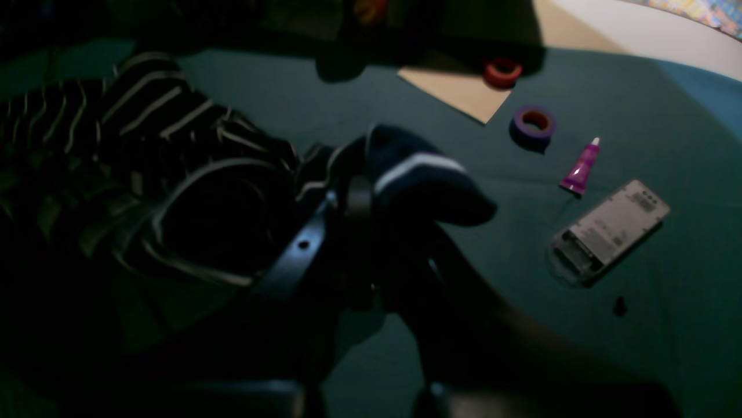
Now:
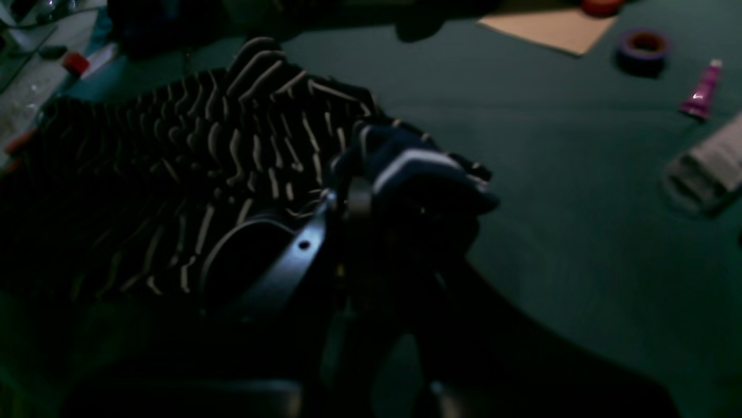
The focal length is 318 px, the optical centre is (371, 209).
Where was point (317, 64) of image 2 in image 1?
[224, 92]
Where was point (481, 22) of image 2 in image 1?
[401, 74]
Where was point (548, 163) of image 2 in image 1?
[458, 229]
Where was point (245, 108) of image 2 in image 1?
[128, 141]
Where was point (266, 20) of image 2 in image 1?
[160, 25]
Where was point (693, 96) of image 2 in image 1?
[574, 173]
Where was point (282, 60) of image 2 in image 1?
[181, 86]
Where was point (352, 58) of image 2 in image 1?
[266, 91]
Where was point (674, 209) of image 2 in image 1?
[557, 278]
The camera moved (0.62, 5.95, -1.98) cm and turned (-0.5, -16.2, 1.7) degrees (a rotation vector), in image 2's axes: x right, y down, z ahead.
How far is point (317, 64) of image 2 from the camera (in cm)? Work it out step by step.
Same point in image 1: (224, 92)
Lens distortion: small
Corrected for the turn = (224, 92) rotated by (0.5, 16.2, -1.7) degrees = (320, 102)
Shift in y = 102 - 64 = 38 px
Pixels from centre = 102 - 209 = -107 px
Depth = (focal length * move down - pixels from centre * move ahead) / shift = (318 * 5.95 - (-107) * (-1.98)) / 38 = (1892.1 - 211.86) / 38 = 1680.24 / 38 = 44.2 cm
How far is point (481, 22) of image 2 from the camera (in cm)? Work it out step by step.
Same point in image 1: (401, 74)
Lens distortion: small
Corrected for the turn = (401, 74) rotated by (0.5, 16.2, -1.7) degrees = (493, 59)
Shift in y = 59 - 22 = 37 px
Pixels from centre = 59 - 209 = -150 px
Depth = (focal length * move down - pixels from centre * move ahead) / shift = (318 * 5.95 - (-150) * (-1.98)) / 37 = (1892.1 - 297) / 37 = 1595.1 / 37 = 43.1 cm
